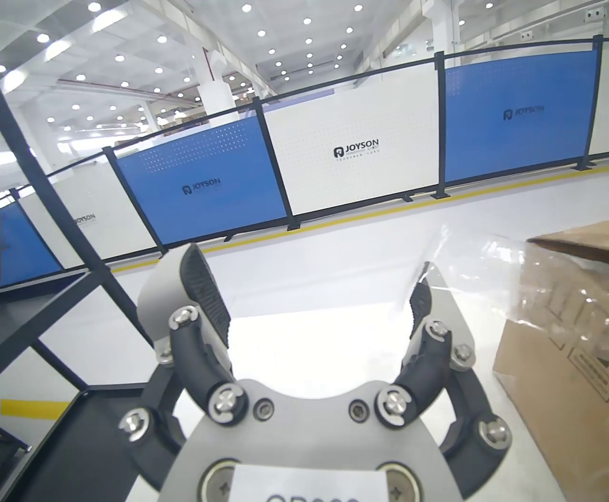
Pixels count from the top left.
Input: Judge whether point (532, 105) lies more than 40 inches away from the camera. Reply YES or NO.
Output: YES
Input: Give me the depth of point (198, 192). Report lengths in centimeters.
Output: 220.8
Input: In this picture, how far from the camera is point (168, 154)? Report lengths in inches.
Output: 80.4
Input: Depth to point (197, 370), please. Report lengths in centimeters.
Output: 6.9
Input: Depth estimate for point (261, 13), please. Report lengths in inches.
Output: 143.3
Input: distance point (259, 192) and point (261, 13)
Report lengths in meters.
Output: 3.803
